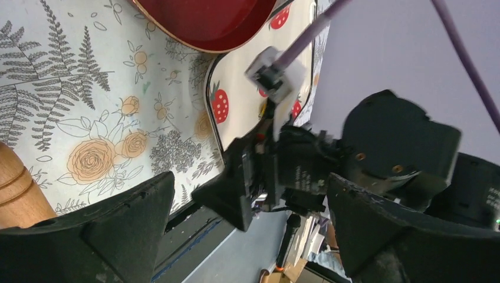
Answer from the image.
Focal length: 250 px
Input: Which way is the rolling pin seen at (26,209) from the fingertips, left or right, and how far? Give it in millimeters. Roughly is fine.
Output: Left: 138 mm.
Input: Teleop check — nudging the hand 400 mm forward, would it still be short of the white strawberry-print tray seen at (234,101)? Return a boolean.
Output: False
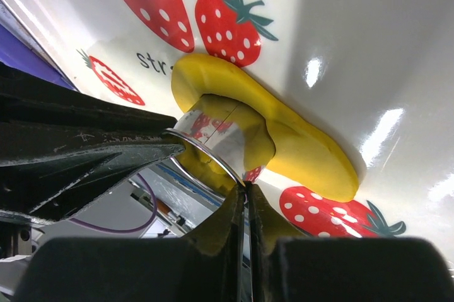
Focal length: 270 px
Input: Which way is the yellow dough seen at (309,160) from the fingertips, left or right, and how far? Give it in millimeters. Roughly is fine.
Output: Right: 32 mm.
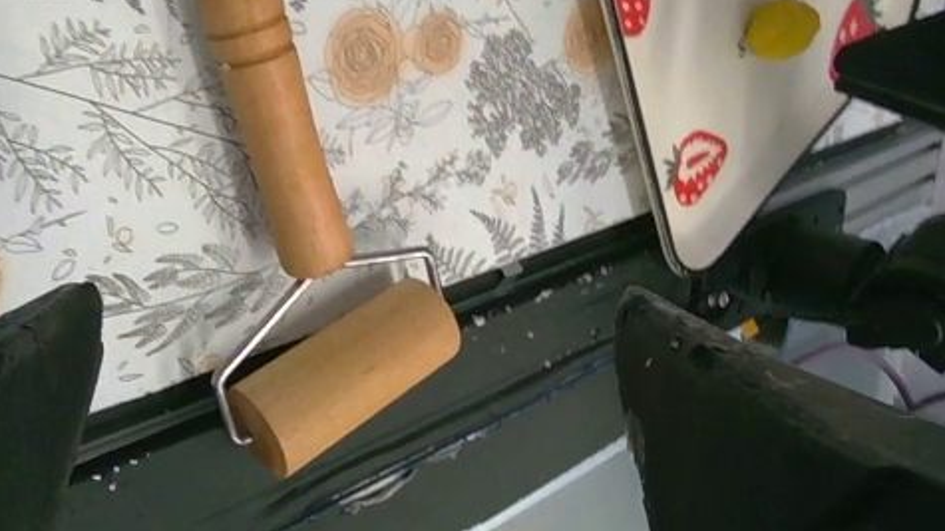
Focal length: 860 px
Input: Which way is the pale wooden hand roller from the fingertips, left or right, and how far? Give it in millimeters. Roughly is fine.
Output: Left: 22 mm.
